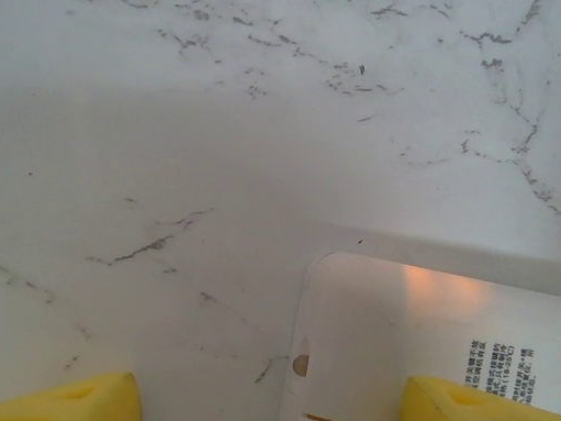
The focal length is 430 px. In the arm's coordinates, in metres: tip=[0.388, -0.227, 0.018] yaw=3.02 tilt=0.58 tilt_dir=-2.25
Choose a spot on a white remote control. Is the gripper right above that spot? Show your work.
White remote control: pixel (356, 363)
Spot straight below the gripper: (261, 386)
Offset right in the image: about 0.015 m
Offset up in the image: about 0.009 m
Image right, in the arm's axes = (cos(yaw), sin(yaw)) = (cos(3.02), sin(3.02)) = (-0.993, 0.121)
Image up, in the arm's axes = (-sin(yaw), cos(yaw)) = (-0.121, -0.993)
Move = offset right * image right + offset up * image up = 0.015 * (-0.993, 0.121) + 0.009 * (-0.121, -0.993) = (-0.016, -0.007) m
Goal = tip + move = (0.388, -0.227) + (-0.016, -0.007) = (0.372, -0.234) m
Length of the move = sqrt((-0.016)^2 + (-0.007)^2) = 0.017 m
Lined up (within 0.02 m)? 0.017 < 0.02, so yes
